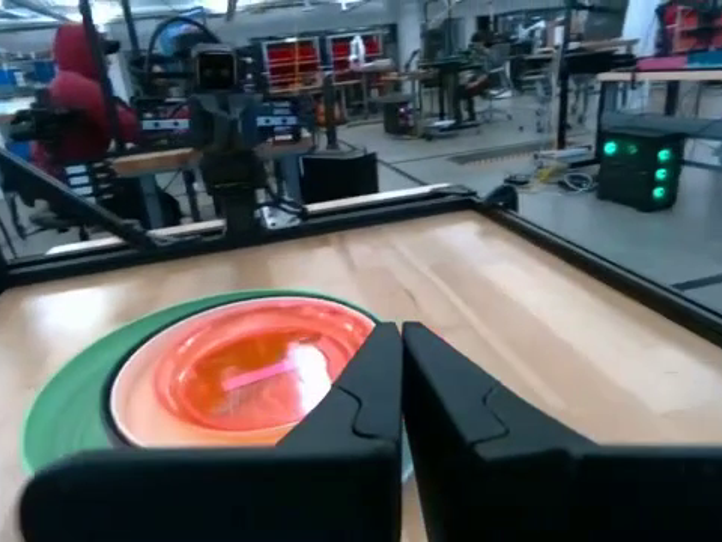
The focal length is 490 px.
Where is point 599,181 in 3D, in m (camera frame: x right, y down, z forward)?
(1.632, -0.613, 3.390)

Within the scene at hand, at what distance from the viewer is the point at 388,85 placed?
4943 mm

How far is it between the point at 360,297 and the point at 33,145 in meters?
1.887

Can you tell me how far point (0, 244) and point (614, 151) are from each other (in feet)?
11.322

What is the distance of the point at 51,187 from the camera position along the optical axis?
66.7cm

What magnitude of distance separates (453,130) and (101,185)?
12.802ft

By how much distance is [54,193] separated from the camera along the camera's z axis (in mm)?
670

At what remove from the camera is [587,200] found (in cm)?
336.6

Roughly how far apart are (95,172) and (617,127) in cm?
307.4

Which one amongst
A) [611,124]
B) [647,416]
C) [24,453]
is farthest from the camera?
[611,124]

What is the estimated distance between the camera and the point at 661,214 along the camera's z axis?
3016 millimetres

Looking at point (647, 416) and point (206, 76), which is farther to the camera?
point (206, 76)

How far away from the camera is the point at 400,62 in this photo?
4887 millimetres

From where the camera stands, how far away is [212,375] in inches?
13.36

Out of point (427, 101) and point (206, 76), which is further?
point (427, 101)

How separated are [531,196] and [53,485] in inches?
150.27

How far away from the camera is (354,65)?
4.761m

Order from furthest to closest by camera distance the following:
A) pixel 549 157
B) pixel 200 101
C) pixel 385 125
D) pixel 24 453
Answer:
pixel 385 125, pixel 549 157, pixel 200 101, pixel 24 453

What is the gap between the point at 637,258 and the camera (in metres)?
2.474

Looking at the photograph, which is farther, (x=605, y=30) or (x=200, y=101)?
(x=605, y=30)

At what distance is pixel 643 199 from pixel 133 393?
11.234 feet

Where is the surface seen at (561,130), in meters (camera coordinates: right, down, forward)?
(1.607, -1.127, 3.962)

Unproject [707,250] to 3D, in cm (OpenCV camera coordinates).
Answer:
(174.2, -10.2, 248.8)
